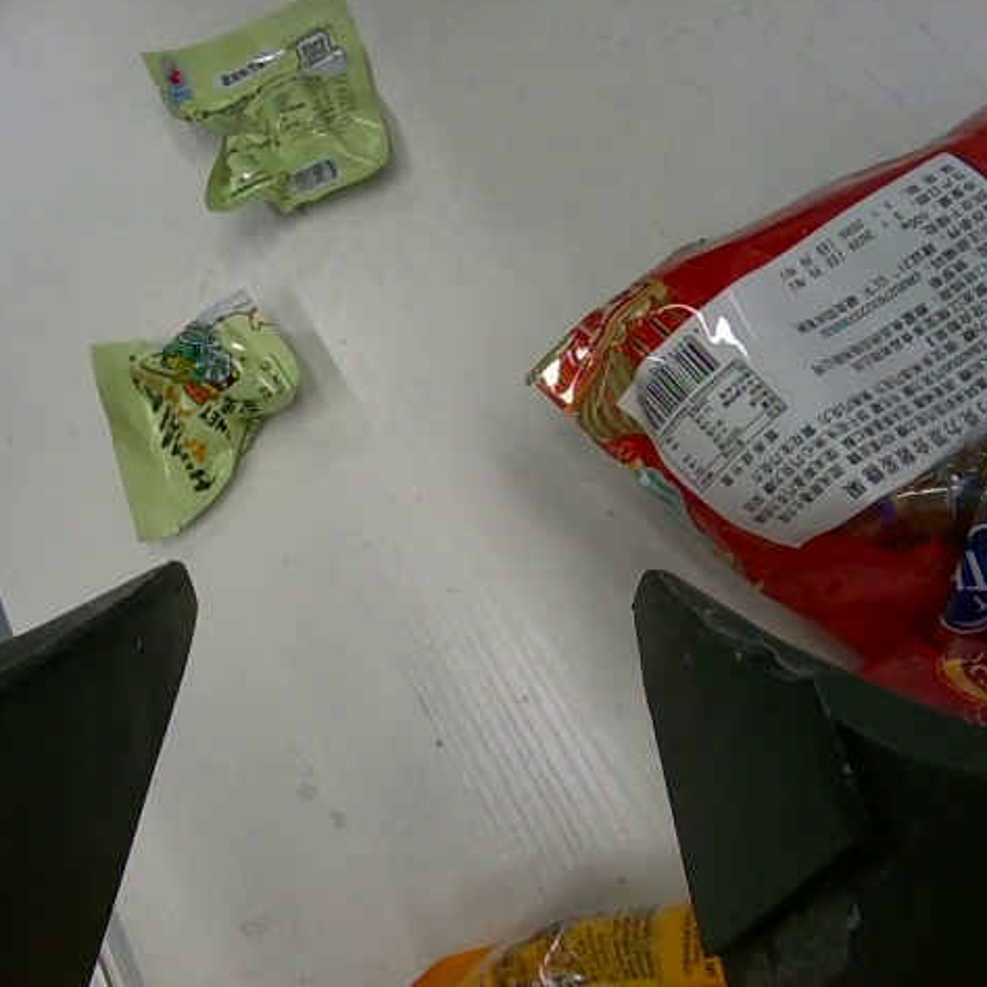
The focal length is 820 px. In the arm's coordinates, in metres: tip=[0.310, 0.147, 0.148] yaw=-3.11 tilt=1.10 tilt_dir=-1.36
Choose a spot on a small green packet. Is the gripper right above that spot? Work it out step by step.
Small green packet: pixel (282, 84)
Where the gripper would land: (561, 617)
Gap right in the picture ≈ -0.108 m
Gap up in the picture ≈ 0.215 m
Picture right, in the arm's axes = (cos(yaw), sin(yaw)) = (cos(-3.11), sin(-3.11)) = (-1.000, -0.032)
Picture up, in the arm's axes = (-sin(yaw), cos(yaw)) = (0.032, -1.000)
Move = gap right * picture right + gap up * picture up = -0.108 * (-1.000, -0.032) + 0.215 * (0.032, -1.000) = (0.115, -0.212) m
New position = tip + move = (0.310, 0.147) + (0.115, -0.212) = (0.425, -0.065) m
Length of the move = sqrt(0.115^2 + (-0.212)^2) = 0.241 m
Lined up (within 0.02 m)? 0.241 >= 0.02, so no
